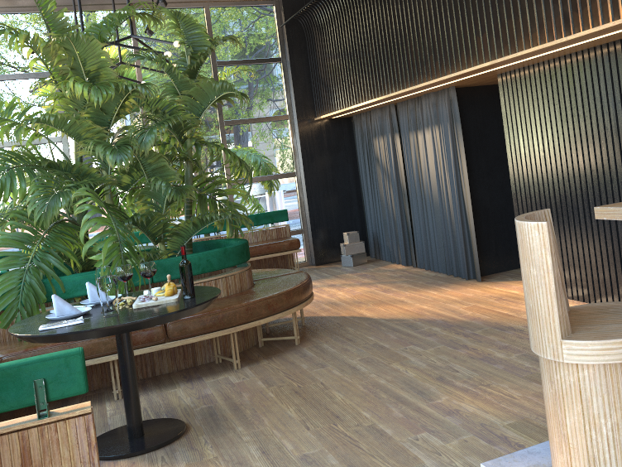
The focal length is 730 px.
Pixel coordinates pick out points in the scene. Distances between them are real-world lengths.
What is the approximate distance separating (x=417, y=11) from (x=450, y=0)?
710 mm

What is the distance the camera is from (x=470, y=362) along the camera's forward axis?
15.8 ft

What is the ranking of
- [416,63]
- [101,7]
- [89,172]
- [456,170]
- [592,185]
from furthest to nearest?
[101,7]
[456,170]
[416,63]
[89,172]
[592,185]

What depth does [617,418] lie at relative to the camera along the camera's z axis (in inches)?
94.8

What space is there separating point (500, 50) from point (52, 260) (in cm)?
369

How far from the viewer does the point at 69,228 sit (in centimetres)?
606

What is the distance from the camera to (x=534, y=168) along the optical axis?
6.24 m

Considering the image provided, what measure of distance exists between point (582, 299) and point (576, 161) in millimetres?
1152

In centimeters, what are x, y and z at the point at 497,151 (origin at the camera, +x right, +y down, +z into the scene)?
(200, -88, 772)

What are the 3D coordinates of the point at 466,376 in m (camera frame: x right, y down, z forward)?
(0.96, 0.88, 4.54)

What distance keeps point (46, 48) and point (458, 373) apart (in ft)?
13.4

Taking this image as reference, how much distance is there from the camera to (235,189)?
23.5 ft

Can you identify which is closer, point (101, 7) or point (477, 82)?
point (477, 82)

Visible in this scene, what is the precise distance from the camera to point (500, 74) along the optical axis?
6.50 metres

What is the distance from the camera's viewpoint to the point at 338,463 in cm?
360

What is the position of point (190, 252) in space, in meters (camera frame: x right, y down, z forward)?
(-1.04, 0.15, 6.71)

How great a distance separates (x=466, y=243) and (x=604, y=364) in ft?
17.3

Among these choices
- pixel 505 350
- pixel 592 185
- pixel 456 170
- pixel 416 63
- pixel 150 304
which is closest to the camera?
pixel 150 304

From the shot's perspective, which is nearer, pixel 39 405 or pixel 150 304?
pixel 39 405

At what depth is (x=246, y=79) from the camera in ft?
33.7

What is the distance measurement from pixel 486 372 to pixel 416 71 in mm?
3483

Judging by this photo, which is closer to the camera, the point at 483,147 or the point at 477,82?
the point at 477,82

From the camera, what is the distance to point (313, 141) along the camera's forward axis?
1035 cm
